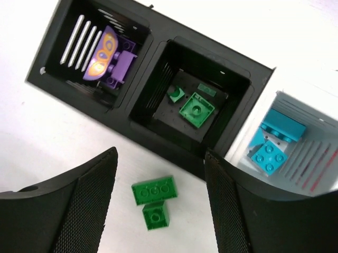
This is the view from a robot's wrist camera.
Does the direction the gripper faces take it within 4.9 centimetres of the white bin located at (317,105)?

no

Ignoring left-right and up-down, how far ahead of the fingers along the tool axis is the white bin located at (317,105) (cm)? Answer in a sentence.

The white bin located at (317,105) lies ahead of the gripper tips, along the gripper axis, by 3.4 centimetres.

